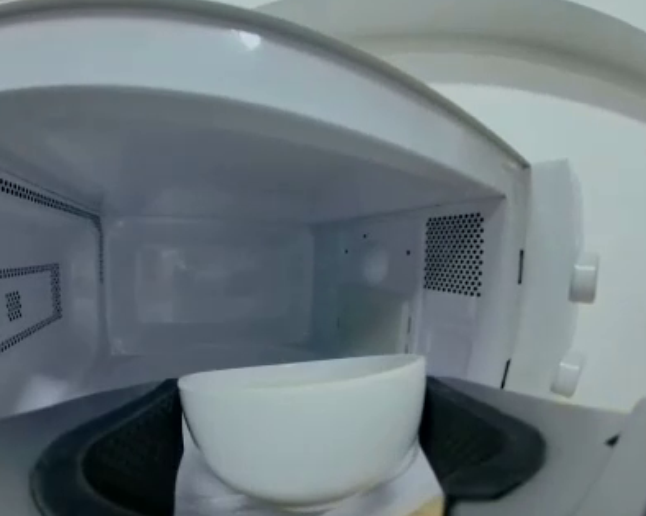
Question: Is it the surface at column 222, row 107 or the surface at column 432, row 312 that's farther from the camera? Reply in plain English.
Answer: the surface at column 432, row 312

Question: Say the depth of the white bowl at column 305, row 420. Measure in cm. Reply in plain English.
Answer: The depth is 5.0 cm.

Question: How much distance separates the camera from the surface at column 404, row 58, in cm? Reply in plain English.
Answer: Estimated at 49.7 cm.

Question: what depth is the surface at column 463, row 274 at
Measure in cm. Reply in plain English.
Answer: It's roughly 16.3 cm from the lens.

